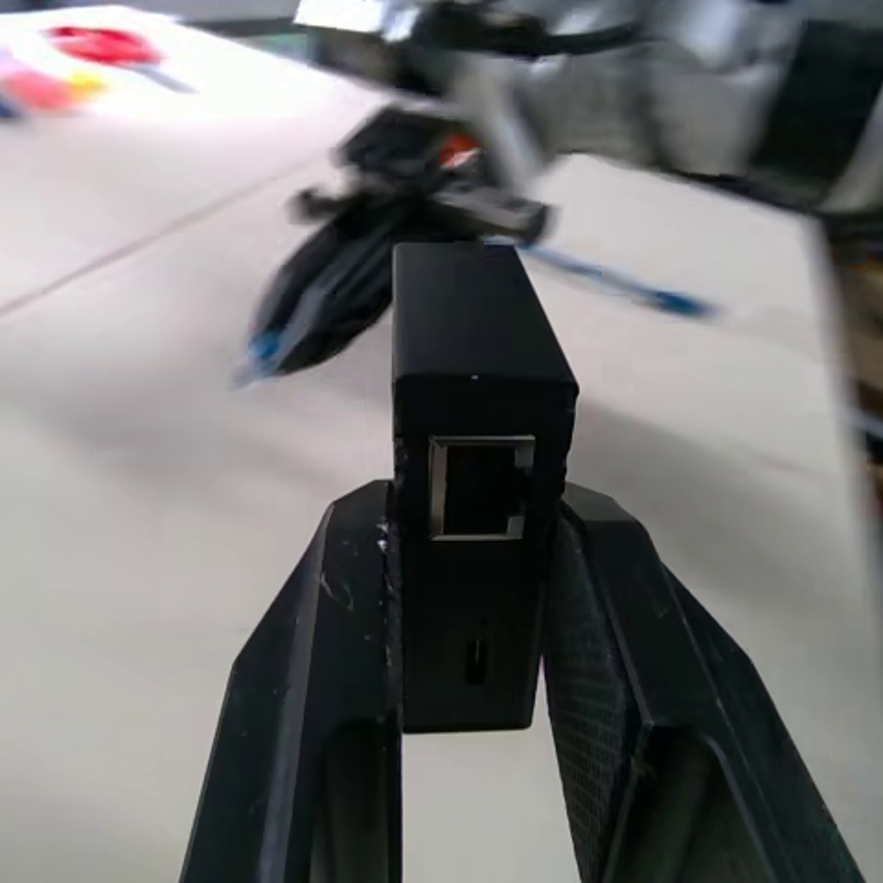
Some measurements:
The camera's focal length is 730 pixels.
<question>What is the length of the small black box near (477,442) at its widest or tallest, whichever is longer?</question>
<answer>approximately 2.8 inches</answer>
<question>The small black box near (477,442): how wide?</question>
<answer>approximately 0.7 inches</answer>
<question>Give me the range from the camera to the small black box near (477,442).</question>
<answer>approximately 3.2 inches</answer>
